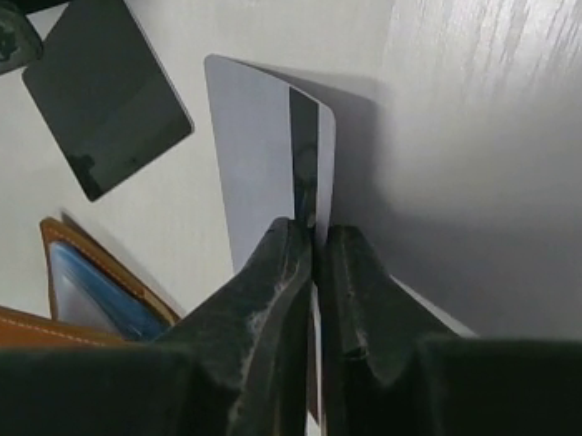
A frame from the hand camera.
* **lens-to-spot at (x=153, y=192) distance:** 212 mm
* **lens-to-spot at (x=260, y=356) distance:** 73 mm
* **lens-to-spot at (x=80, y=62) distance:** 209 mm
* **lens-to-spot at (x=463, y=302) distance:** 140 mm
* **lens-to-spot at (x=358, y=295) distance:** 96 mm
* **lens-to-spot at (x=579, y=60) distance:** 99 mm
